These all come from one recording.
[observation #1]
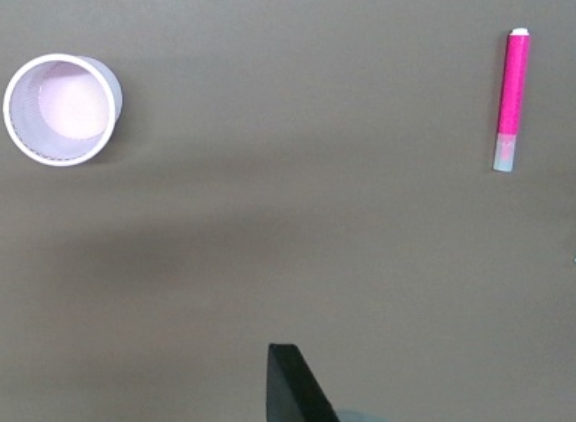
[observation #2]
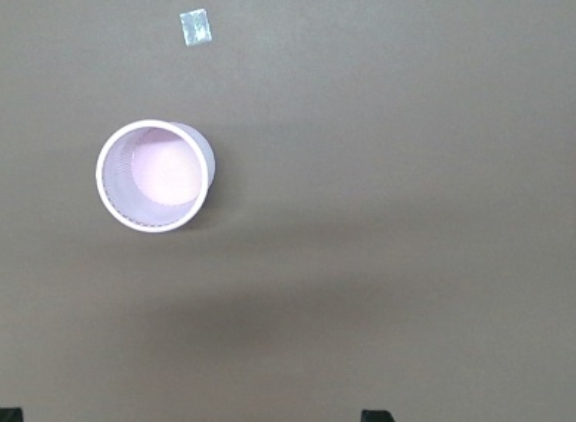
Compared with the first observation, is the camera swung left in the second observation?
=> yes
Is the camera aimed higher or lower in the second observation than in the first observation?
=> higher
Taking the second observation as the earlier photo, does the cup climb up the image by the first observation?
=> yes
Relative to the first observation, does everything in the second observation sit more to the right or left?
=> right
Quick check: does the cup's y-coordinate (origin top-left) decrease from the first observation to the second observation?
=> no
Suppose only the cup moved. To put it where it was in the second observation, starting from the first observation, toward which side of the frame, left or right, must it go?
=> right
